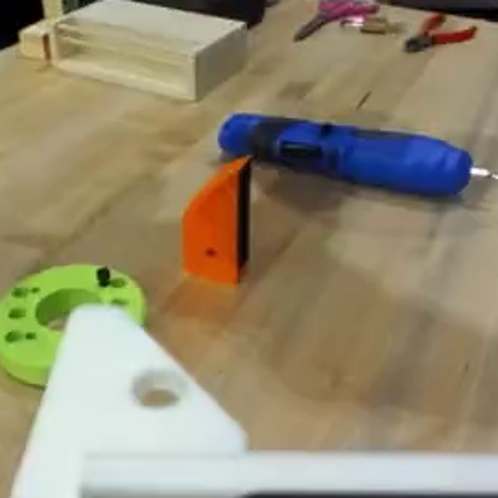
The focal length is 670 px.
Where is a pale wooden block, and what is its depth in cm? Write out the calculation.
Pixel: (163, 50)
Opposite edges: (53, 30), (241, 66)
Span in the image = sqrt((241 - 53)^2 + (66 - 30)^2) = 191 px
Actual span ≈ 21.0 cm
Depth = focal length * actual span / span in the image = 670 * 21.0 / 191 = 73.7 cm
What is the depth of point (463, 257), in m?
0.47
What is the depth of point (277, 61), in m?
0.78
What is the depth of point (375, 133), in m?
0.53
